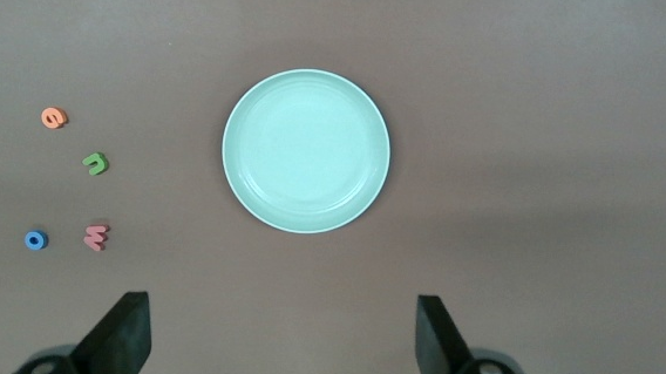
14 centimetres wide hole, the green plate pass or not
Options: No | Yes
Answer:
No
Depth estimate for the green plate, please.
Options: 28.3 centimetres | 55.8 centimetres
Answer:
55.8 centimetres
